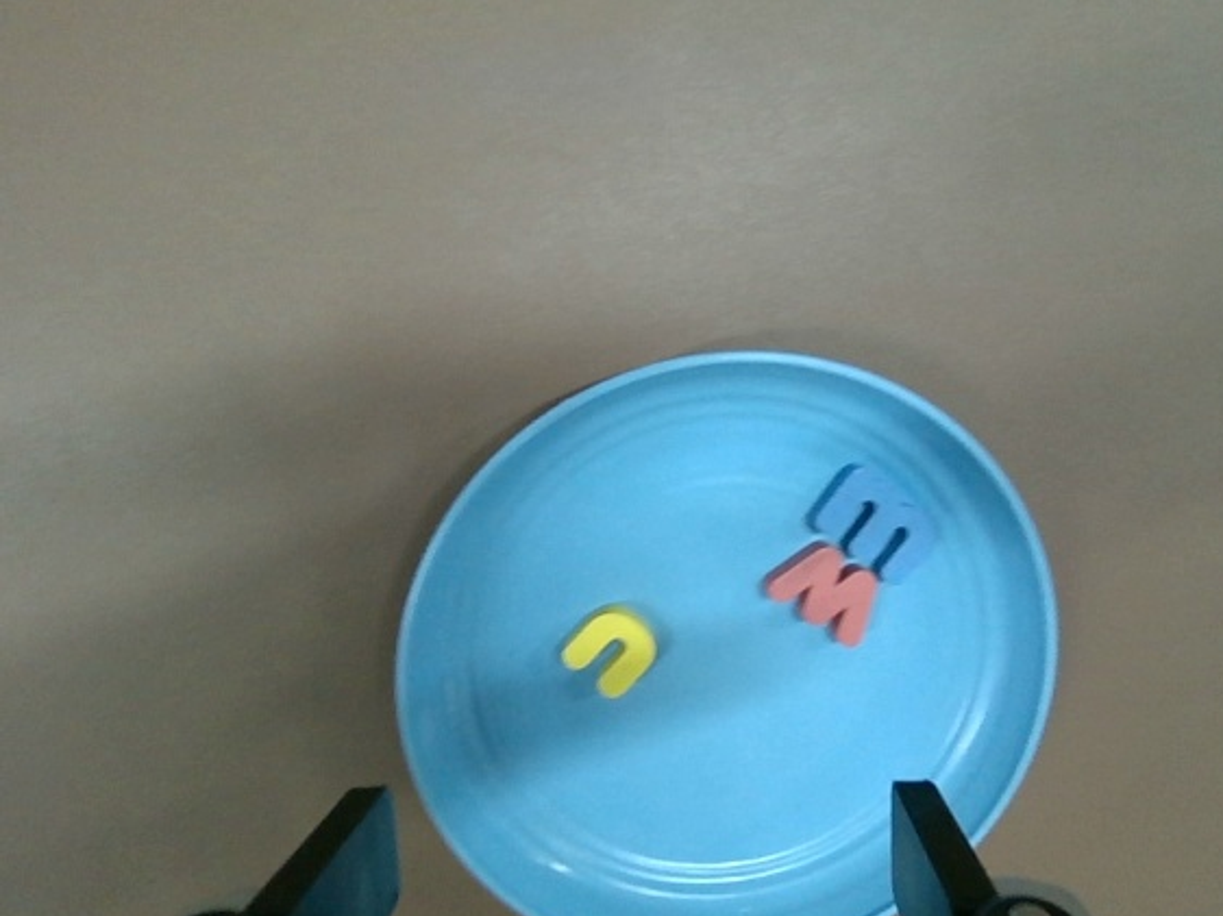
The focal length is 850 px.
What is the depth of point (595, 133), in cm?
23.3
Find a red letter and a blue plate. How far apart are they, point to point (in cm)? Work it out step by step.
Red letter: pixel (838, 595), depth ≈ 26.1 cm
Blue plate: pixel (693, 821), depth ≈ 27.7 cm
Difference in the image plane ≈ 8.9 cm
Depth difference = 27.7 − 26.1 = 1.6 cm
Total distance = √(difference in the image plane² + depth difference²) = √(8.9² + 1.6²) = 9.0 cm
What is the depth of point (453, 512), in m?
0.226
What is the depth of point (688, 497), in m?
0.255
